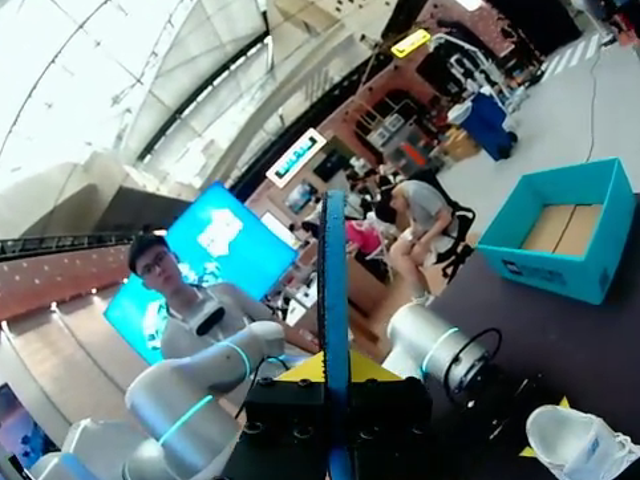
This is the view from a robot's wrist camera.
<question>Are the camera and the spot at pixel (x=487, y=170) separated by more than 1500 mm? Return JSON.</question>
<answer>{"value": true}</answer>
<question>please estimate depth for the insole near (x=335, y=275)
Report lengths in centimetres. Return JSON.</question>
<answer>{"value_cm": 9.6}</answer>
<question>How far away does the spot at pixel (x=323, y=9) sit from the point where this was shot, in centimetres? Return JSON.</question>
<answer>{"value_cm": 476.9}</answer>
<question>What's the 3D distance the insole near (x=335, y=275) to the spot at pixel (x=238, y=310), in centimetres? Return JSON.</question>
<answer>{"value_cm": 107.6}</answer>
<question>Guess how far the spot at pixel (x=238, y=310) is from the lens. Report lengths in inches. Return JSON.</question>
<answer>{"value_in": 42.5}</answer>
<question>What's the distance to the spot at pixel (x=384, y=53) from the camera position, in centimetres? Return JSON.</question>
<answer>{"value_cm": 592.4}</answer>
